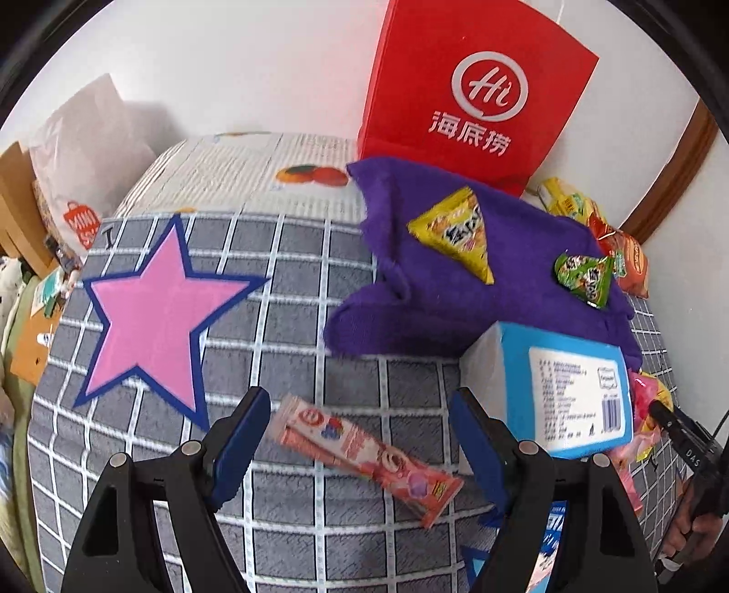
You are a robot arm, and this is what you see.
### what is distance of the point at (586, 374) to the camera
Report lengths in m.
0.14 metres.

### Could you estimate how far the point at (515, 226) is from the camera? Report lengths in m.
0.30 metres.

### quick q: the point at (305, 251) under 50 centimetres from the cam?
Yes.

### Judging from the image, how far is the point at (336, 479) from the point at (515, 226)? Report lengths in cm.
33 centimetres.

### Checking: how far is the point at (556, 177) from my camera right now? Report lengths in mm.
351 millimetres.

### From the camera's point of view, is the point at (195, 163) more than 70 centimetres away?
No.

